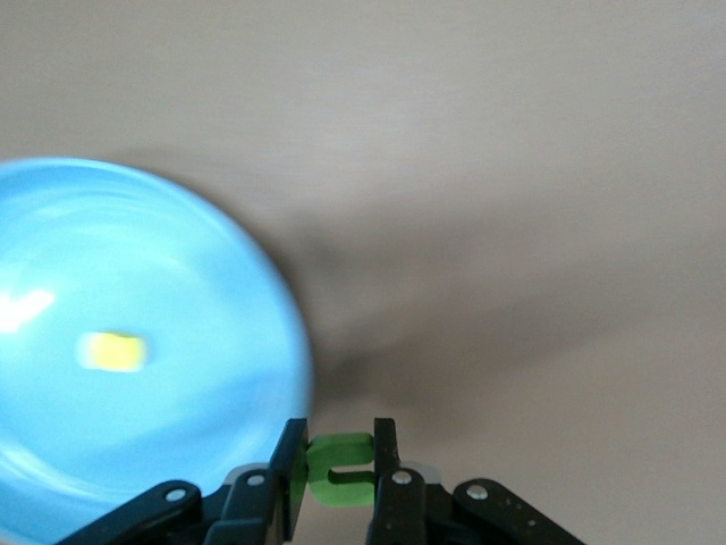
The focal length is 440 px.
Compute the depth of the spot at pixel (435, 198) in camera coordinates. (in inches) 8.4
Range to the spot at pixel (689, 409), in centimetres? 23.9
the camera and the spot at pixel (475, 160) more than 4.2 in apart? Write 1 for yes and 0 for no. 1
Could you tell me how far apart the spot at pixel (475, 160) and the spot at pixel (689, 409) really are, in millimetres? 181
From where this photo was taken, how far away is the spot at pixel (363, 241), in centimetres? 21.7
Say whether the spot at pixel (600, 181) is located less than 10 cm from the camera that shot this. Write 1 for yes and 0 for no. 0
